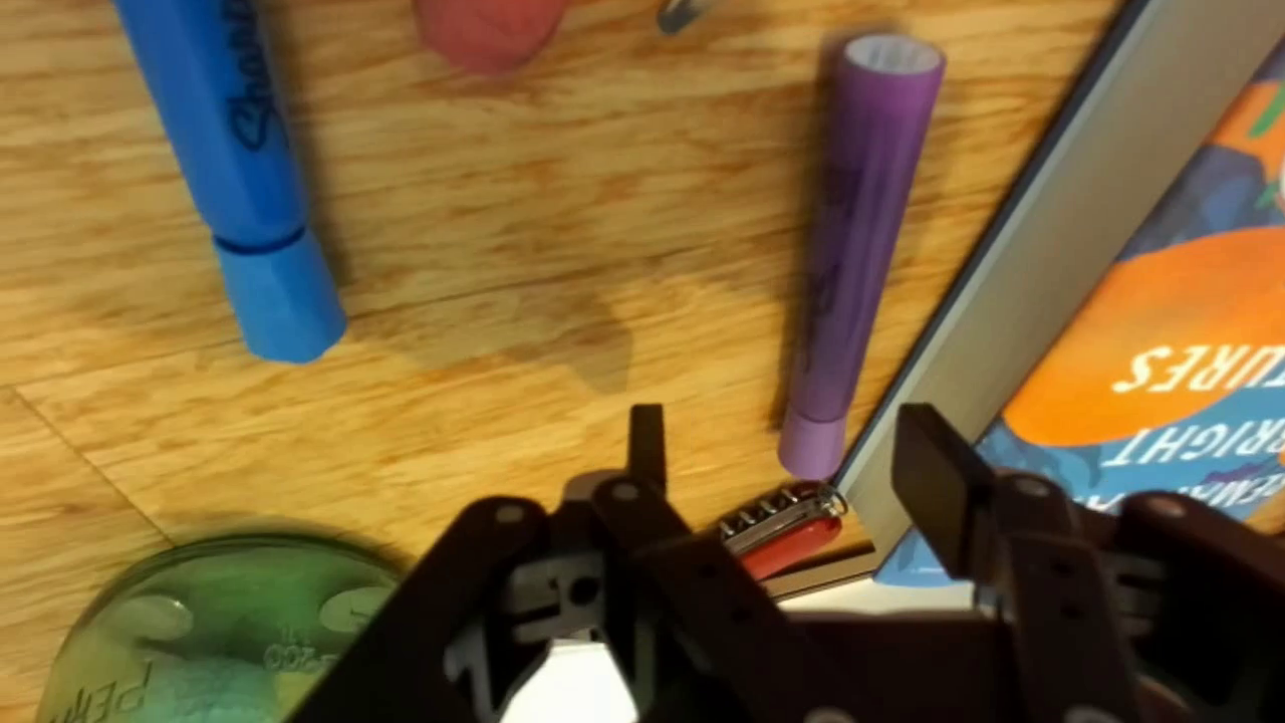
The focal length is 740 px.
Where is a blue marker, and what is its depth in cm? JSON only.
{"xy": [194, 36], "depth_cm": 9.4}
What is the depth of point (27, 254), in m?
0.125
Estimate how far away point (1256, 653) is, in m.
0.098
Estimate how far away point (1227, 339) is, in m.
0.167
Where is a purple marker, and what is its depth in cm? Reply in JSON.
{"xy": [889, 63], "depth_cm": 12.6}
